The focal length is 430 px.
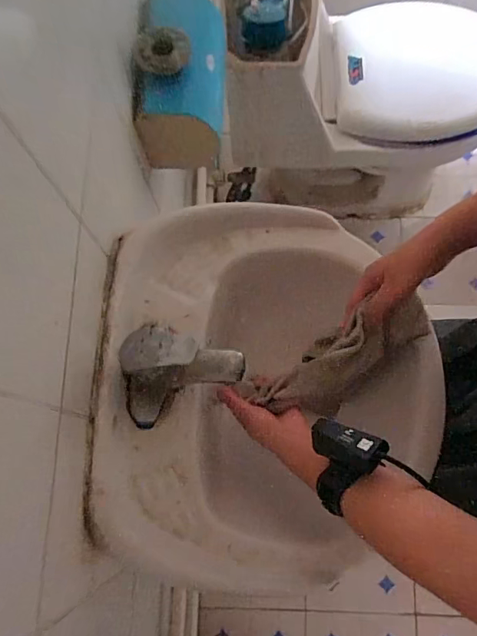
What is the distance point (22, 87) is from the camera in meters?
1.523

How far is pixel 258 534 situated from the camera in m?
0.465

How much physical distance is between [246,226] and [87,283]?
0.716 meters

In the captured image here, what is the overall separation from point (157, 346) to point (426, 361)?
312mm

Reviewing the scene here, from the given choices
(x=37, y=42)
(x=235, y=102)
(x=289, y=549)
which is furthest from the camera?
(x=37, y=42)

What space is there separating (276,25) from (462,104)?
0.456 meters

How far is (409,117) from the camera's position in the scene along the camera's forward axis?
1.080 meters

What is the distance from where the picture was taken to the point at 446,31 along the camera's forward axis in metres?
1.104

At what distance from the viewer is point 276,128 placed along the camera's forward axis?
1070 mm

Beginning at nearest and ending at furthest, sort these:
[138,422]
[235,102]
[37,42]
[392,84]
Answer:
[138,422] < [235,102] < [392,84] < [37,42]

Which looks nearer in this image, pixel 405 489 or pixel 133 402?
pixel 405 489

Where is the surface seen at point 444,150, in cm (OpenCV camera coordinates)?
(50.5, -39.4, 112.1)

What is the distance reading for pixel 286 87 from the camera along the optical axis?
0.983 meters

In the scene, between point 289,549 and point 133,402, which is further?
point 133,402

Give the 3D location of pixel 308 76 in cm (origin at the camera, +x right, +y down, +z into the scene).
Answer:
(14.5, -47.7, 97.4)

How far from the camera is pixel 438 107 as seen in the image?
3.522ft

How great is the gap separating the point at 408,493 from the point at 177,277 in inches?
15.10

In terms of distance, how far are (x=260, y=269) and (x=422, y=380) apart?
262 mm

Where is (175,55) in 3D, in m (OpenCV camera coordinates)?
(-0.088, -0.363, 0.697)

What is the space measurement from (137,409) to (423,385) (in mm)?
344

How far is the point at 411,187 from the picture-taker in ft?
4.837

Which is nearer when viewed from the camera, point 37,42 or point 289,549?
point 289,549

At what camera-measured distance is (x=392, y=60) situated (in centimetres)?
110.3
